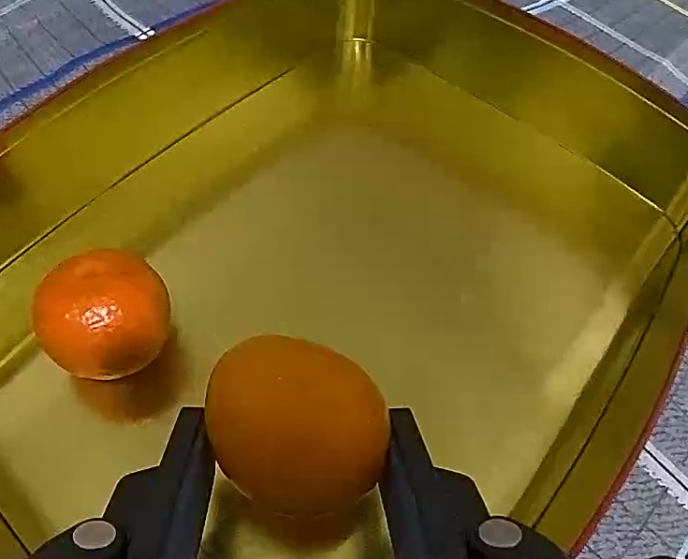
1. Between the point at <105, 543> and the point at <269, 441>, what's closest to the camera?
It's the point at <105, 543>.
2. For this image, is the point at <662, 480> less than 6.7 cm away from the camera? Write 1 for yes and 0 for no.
0
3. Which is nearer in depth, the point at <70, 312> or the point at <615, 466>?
The point at <615, 466> is closer to the camera.
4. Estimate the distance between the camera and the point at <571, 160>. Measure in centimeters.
Looks like 22.1 cm.
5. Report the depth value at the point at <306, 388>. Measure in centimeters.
I'd estimate 10.0 cm.
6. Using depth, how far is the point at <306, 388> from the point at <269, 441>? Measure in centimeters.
Somewhere around 1.1 cm.
